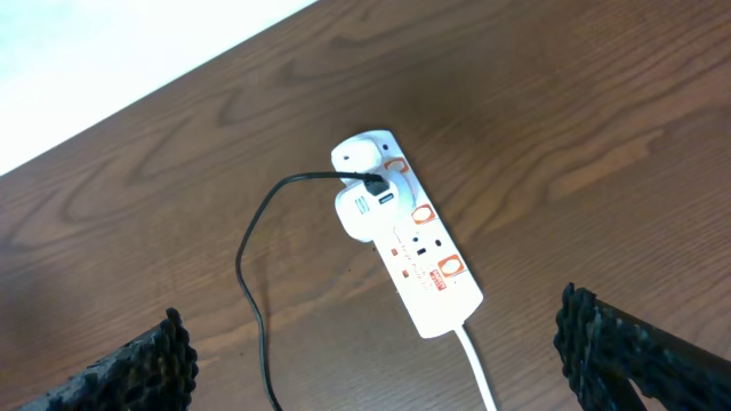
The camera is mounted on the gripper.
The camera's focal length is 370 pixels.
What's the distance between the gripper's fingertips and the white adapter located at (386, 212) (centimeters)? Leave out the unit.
22.7
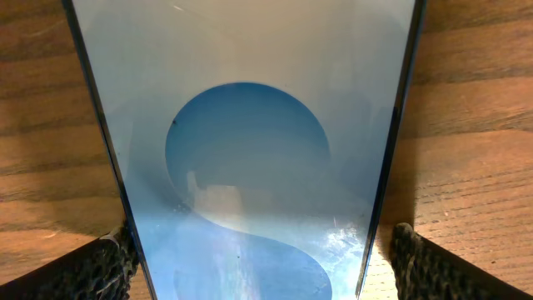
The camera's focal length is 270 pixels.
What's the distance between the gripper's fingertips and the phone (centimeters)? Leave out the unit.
5.8
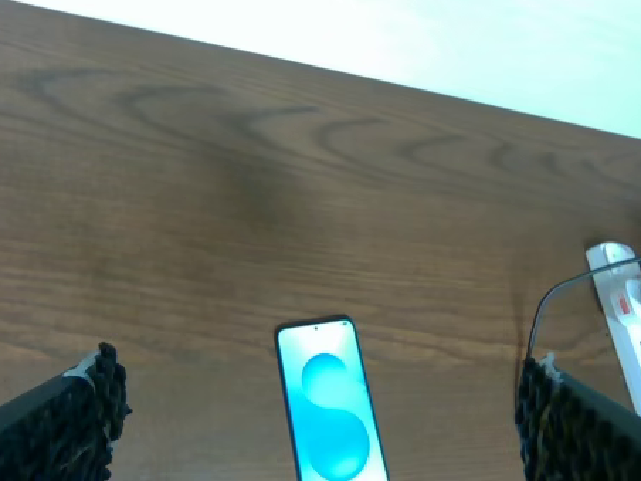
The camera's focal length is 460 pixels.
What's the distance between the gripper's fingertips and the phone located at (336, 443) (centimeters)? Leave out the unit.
32.2
